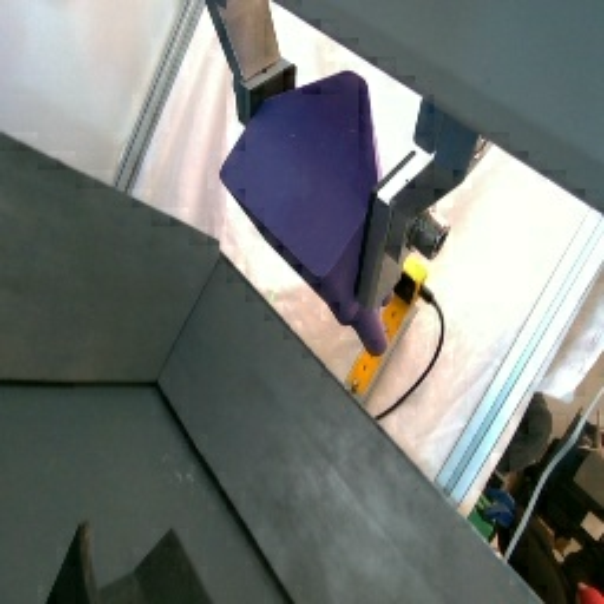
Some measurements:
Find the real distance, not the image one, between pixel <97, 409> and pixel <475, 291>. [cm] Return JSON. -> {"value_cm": 53.9}
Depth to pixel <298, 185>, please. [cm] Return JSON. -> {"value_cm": 12.4}
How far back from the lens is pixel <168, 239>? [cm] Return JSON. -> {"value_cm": 59.0}
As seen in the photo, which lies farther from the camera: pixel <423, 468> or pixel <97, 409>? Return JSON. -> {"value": "pixel <423, 468>"}
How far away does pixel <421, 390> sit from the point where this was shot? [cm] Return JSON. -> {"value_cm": 58.6}
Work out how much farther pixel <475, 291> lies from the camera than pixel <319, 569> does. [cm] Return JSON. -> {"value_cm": 14.0}
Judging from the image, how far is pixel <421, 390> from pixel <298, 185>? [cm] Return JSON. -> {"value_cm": 52.0}
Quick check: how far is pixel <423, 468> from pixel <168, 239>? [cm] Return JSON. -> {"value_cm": 48.2}
